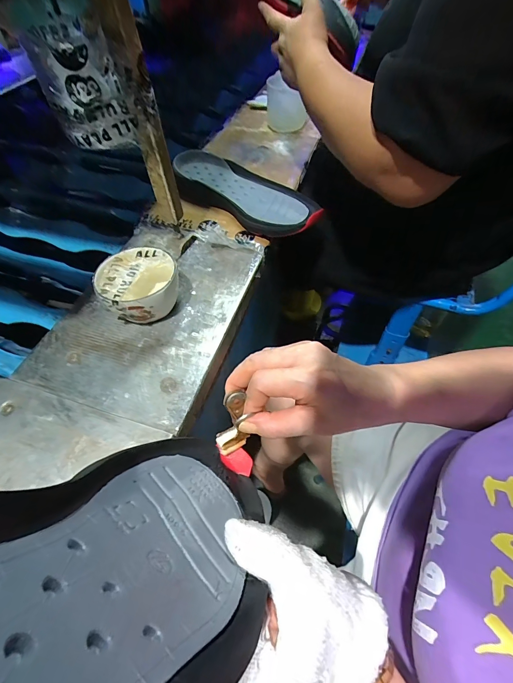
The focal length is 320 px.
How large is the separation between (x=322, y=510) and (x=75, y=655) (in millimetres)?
920

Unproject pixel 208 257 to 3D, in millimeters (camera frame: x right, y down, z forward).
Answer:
(-80, -141, 534)

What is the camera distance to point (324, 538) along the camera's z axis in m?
0.871

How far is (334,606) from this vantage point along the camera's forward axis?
6.93 inches

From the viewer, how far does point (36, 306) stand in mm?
553

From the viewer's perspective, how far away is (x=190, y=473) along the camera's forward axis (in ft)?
0.777

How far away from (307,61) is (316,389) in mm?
488

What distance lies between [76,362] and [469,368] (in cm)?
45.3

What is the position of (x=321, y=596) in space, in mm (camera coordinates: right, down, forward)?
(36, 141, 175)

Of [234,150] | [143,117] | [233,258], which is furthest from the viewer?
[234,150]

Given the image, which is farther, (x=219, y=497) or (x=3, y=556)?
(x=219, y=497)

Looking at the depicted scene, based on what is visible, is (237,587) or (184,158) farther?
(184,158)

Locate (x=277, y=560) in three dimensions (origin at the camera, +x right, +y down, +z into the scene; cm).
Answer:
(1.1, 12.2, 17.7)

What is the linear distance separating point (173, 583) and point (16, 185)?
100.5 centimetres

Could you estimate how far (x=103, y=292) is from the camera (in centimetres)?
40.7

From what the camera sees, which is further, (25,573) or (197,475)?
(197,475)

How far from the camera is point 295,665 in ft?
0.523

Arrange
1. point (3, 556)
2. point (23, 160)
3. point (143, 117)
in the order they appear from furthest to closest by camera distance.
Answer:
point (23, 160) > point (143, 117) > point (3, 556)

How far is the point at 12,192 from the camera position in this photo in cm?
80.9

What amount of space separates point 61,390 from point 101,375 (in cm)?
4.9

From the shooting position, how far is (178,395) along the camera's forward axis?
0.384 m

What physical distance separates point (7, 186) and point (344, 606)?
42.46 inches

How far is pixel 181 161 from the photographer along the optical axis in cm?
64.4
